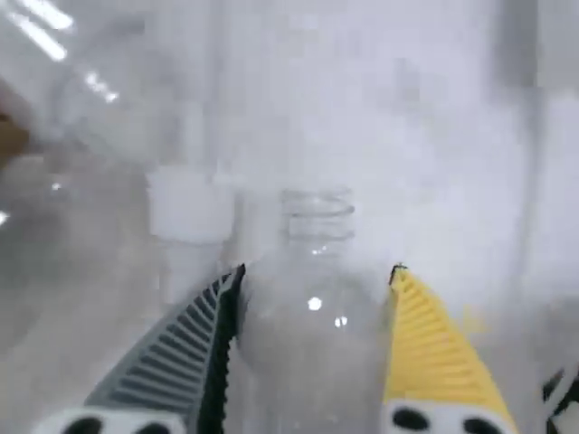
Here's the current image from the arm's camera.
[request] camera to the spot at <454, 55> distance pls
[reply] 0.116 m
[request] At what distance from the camera does the spot at <369, 343> appear?
[reply] 0.108 m
[request] Where along the depth axis is the spot at <157, 40>, counting from the camera?
[reply] 0.115 m
[request] How far into the scene is the spot at <251, 378>, counting from the camera?
[reply] 0.112 m
